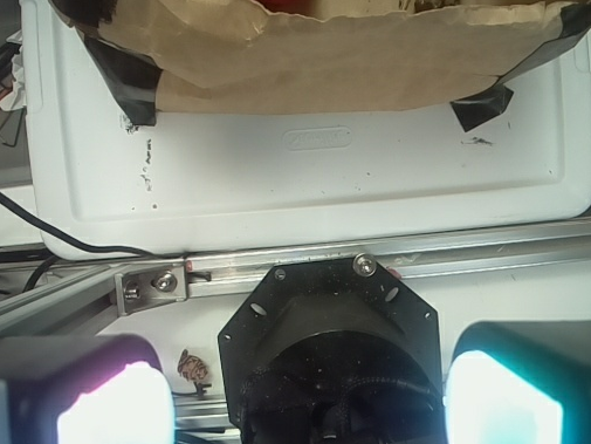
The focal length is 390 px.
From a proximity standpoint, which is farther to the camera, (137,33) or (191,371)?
(191,371)

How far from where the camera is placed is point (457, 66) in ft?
0.60

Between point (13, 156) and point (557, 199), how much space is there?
0.46 meters

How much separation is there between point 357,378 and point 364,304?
6.9cm

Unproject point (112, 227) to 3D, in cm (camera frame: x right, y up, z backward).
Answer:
(-13.8, -0.4, -28.9)

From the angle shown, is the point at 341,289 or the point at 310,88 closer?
the point at 310,88

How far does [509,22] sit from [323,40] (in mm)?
72

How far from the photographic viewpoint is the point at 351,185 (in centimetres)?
28.3

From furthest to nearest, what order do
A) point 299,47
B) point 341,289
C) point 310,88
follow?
point 341,289, point 310,88, point 299,47

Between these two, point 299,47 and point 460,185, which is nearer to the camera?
point 299,47

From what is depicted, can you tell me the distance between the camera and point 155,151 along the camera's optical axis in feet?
0.94

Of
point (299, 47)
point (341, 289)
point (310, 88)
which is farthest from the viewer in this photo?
point (341, 289)

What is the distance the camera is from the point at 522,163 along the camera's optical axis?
279 mm

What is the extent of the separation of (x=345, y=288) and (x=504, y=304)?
0.13 m

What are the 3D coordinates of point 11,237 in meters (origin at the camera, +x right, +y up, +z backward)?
(-0.240, -0.013, -0.311)

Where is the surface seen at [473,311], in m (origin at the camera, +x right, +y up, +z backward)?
(0.135, -0.068, -0.289)

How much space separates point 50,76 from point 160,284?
179 mm

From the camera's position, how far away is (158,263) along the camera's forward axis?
11.21 inches

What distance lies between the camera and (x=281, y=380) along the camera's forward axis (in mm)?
207

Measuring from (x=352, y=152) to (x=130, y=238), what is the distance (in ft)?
0.58

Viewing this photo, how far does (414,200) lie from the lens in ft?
0.92

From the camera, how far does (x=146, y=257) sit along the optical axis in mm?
292

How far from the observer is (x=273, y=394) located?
0.21m
